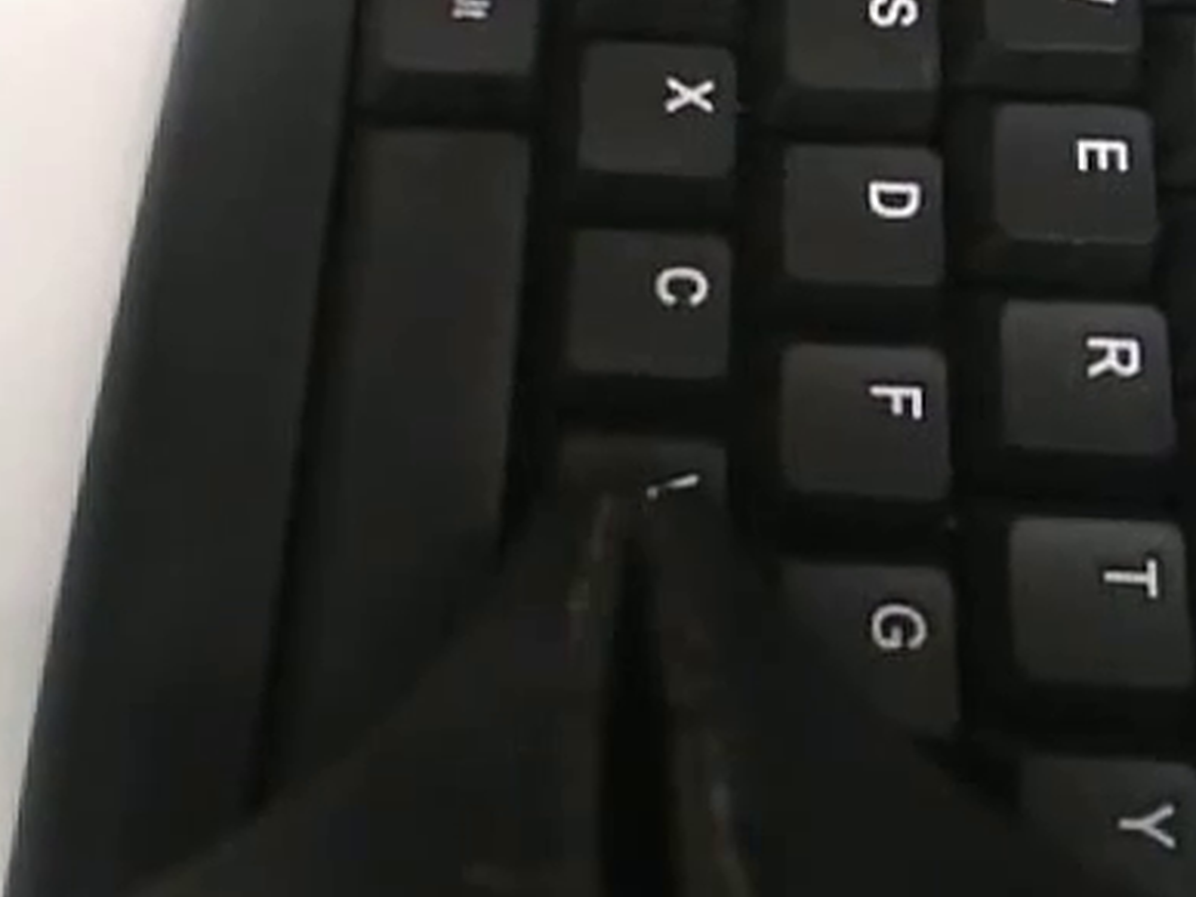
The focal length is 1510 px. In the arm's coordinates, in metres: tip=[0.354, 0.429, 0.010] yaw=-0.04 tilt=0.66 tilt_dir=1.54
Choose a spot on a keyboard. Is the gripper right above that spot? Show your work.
Keyboard: at (926, 69)
Going straight down, the gripper lands at: (628, 683)
Gap right in the picture: about 0.028 m
Gap up in the picture: about 0.056 m
Picture right, in the arm's axes = (cos(yaw), sin(yaw)) = (cos(-0.04), sin(-0.04)) = (0.999, -0.040)
Picture up, in the arm's axes = (-sin(yaw), cos(yaw)) = (0.040, 0.999)
Move = gap right * picture right + gap up * picture up = 0.028 * (0.999, -0.040) + 0.056 * (0.040, 0.999) = (0.030, 0.055) m
Goal = tip + move = (0.354, 0.429) + (0.030, 0.055) = (0.384, 0.484) m
Distance to move = sqrt(0.030^2 + 0.055^2) = 0.063 m
Lined up (within 0.02 m)? 0.063 >= 0.02, so no
